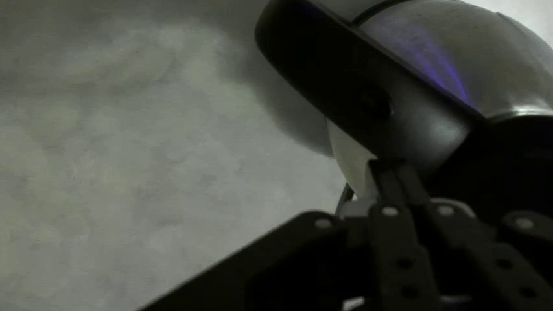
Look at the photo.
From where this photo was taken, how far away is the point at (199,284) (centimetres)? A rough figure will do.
10
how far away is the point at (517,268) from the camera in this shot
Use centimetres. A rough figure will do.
9
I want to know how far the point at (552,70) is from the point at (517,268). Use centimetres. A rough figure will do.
18
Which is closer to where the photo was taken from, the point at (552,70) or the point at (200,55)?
point at (552,70)
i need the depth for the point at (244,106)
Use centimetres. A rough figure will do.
43
